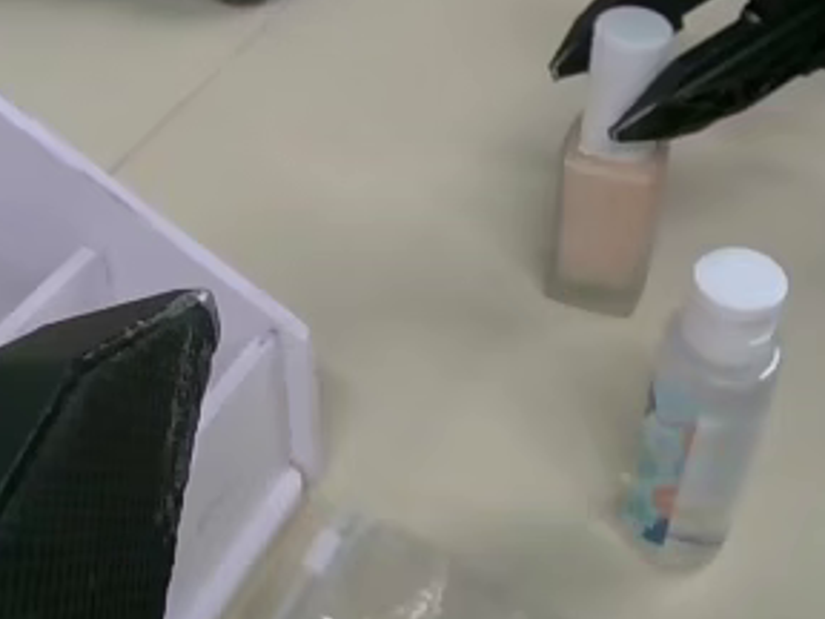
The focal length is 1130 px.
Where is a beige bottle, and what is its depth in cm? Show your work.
Location: (614, 179)
Endpoints: (565, 151), (666, 168)
Span in pixels = sqrt((666 - 565)**2 + (168 - 151)**2) = 102 px
Actual span ~ 3.4 cm
Distance from the camera = focal length * actual span / span in pixels = 1130 * 3.4 / 102 = 37.7 cm
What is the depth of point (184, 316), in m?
0.10
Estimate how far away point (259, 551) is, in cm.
30.7
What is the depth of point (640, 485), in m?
0.31
